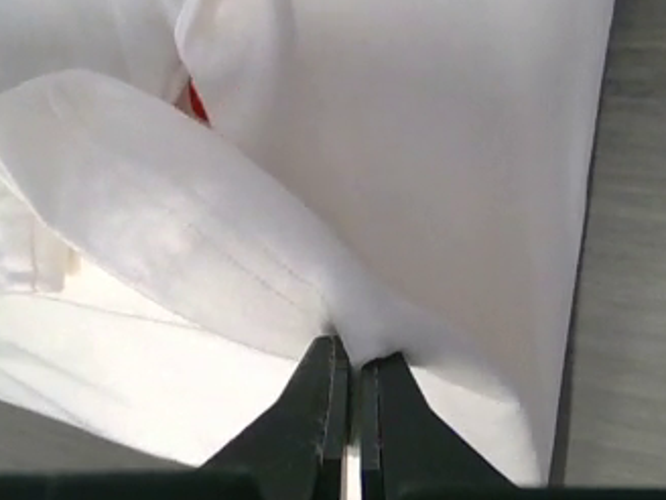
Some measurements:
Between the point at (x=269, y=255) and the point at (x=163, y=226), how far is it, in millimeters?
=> 28 millimeters
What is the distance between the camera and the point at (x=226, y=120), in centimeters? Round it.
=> 24 centimeters
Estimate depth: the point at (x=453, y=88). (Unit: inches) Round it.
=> 8 inches
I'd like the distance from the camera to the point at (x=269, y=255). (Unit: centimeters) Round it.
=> 16 centimeters
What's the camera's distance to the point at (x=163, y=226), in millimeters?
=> 178 millimeters
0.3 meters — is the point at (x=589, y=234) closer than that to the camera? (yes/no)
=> yes
